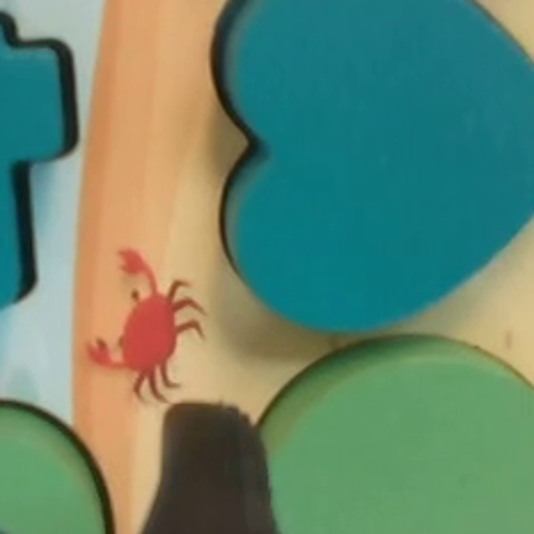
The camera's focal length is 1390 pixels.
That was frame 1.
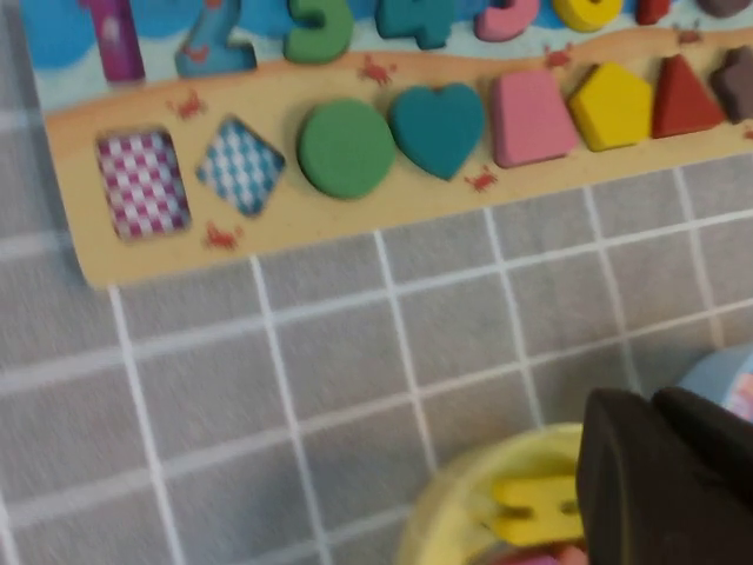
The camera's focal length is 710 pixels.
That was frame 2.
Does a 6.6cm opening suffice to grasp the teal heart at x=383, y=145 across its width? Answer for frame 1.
yes
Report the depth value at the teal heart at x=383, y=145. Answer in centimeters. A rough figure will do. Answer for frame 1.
The camera is 13cm from the teal heart at x=383, y=145.
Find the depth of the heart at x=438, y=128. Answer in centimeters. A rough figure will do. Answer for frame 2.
26cm, roughly.
